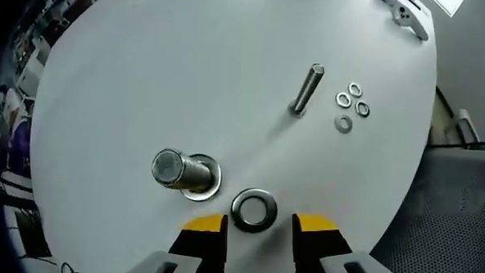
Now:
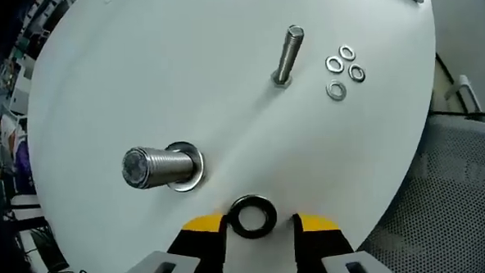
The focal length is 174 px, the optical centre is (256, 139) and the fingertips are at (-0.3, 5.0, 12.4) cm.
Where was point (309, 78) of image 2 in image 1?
[320, 110]
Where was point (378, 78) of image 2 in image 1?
[381, 114]
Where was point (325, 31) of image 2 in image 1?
[338, 67]
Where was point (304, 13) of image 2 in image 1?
[319, 49]
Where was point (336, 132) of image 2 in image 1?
[341, 160]
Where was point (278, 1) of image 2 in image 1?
[298, 36]
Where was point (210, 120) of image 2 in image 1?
[229, 140]
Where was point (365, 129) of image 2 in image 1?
[367, 159]
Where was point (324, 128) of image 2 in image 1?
[332, 156]
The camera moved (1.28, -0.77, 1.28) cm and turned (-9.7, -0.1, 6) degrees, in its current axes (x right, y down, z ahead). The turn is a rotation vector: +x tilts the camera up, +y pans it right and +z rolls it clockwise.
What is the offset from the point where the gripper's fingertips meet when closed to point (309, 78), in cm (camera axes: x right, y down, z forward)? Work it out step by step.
Same point in image 1: (320, 110)
Lens distortion: small
Without the rotation = (320, 110) rotated by (9.7, 0.1, -6) degrees = (318, 72)
Disparity in x = 318 - 309 = 9 px, too small to triangulate
Depth by eye ≈ 13.8 cm
Right of the camera ≈ 4.5 cm
Down from the camera ≈ -5.2 cm
Offset = (right, down, depth) - fingertips = (4.5, -5.2, 13.8) - (-0.3, 5.0, 12.4) = (4.8, -10.2, 1.4) cm
Between the fingers? no
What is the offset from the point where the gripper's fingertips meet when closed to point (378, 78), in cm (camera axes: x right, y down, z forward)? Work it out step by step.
Same point in image 1: (381, 114)
Lens distortion: too large to triangulate
Depth by eye ≈ 14.0 cm
Right of the camera ≈ 12.7 cm
Down from the camera ≈ -6.3 cm
Offset = (right, down, depth) - fingertips = (12.7, -6.3, 14.0) - (-0.3, 5.0, 12.4) = (13.0, -11.3, 1.6) cm
Between the fingers? no
